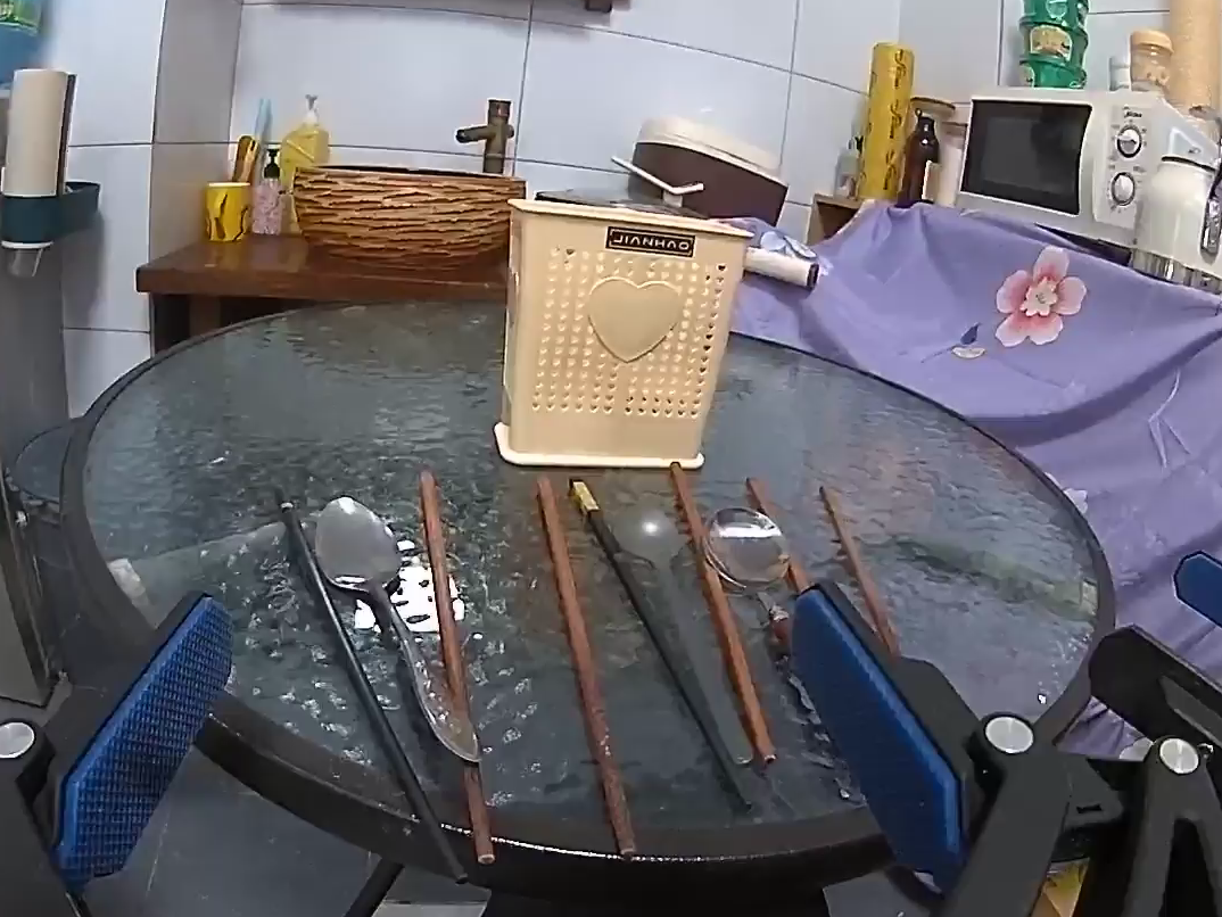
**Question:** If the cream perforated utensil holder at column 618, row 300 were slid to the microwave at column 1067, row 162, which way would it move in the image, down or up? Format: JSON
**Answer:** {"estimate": "up"}

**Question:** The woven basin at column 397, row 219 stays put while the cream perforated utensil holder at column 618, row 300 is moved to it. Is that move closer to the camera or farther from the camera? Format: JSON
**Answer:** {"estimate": "farther"}

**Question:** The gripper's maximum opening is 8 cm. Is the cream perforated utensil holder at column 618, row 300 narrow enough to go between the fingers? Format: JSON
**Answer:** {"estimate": false}

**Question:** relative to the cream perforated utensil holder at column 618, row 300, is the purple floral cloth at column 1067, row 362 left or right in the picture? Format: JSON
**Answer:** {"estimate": "right"}

